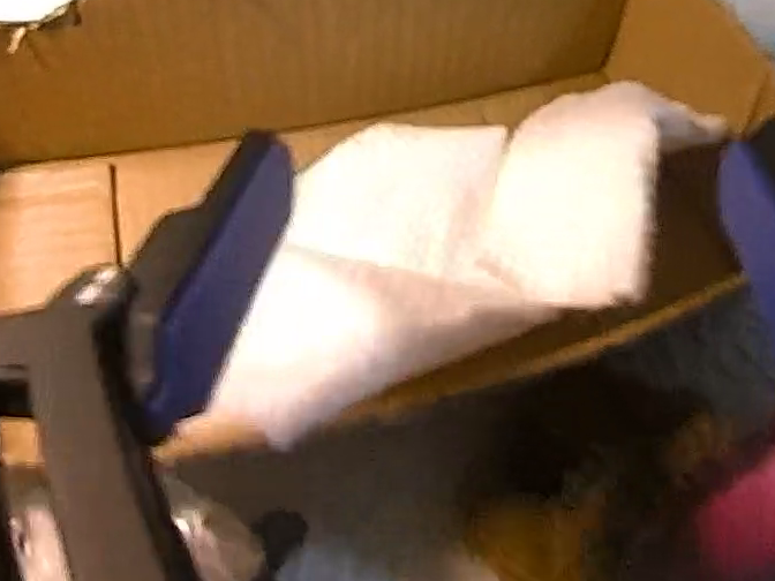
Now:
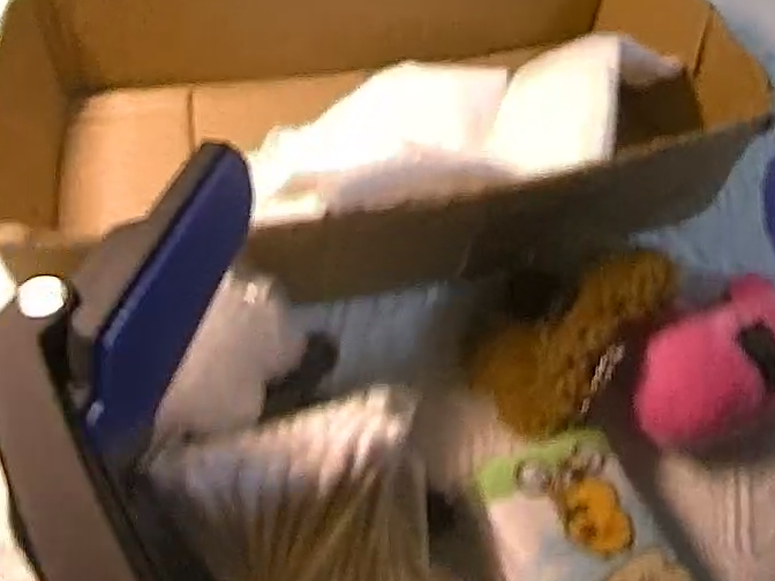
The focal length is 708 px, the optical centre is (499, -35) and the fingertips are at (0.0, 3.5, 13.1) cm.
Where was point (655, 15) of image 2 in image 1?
[692, 56]
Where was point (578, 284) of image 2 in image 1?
[601, 457]
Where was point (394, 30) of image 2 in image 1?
[363, 78]
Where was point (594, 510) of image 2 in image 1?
out of view
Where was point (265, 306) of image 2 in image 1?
[203, 535]
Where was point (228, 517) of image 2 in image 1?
out of view
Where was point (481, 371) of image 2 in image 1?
[481, 546]
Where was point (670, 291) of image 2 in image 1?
[715, 452]
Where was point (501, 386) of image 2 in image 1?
[508, 571]
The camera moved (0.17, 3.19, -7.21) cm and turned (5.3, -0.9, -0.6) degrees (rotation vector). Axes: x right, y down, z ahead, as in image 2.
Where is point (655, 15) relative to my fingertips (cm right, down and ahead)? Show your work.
Match in image 1: (692, 56)
Lens distortion: small
With the camera's turn undone = (692, 56) rotated by (-5.3, 0.9, 0.6) degrees = (706, 126)
Disparity in y = 126 - 15 = 111 px
Pixels from centre = 126 - (-35) = 161 px
Depth = (focal length * move down - pixels from centre * move ahead) / disparity = (708 * 3.19 - 161 * (-7.21)) / 111 = (2258.52 - (-1160.81)) / 111 = 3419.33 / 111 = 30.8 cm
Right of the camera = (x - centre x) * depth / focal length = (655 - 499) * 30.8 / 708 = 6.8 cm
Down from the camera = (y - centre y) * depth / focal length = (15 - (-35)) * 30.8 / 708 = 2.2 cm
Offset = (right, down, depth) - fingertips = (6.8, 2.2, 30.8) - (0.0, 3.5, 13.1) = (6.8, -1.3, 17.7) cm
Between the fingers? no
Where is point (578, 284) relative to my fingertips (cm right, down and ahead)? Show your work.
Match in image 1: (601, 457)
Lens distortion: too large to triangulate
Depth ≈ 20.0 cm
Right of the camera ≈ 2.4 cm
Down from the camera ≈ 9.8 cm
Offset = (right, down, depth) - fingertips = (2.4, 9.8, 20.0) - (0.0, 3.5, 13.1) = (2.4, 6.3, 6.9) cm
Between the fingers? no
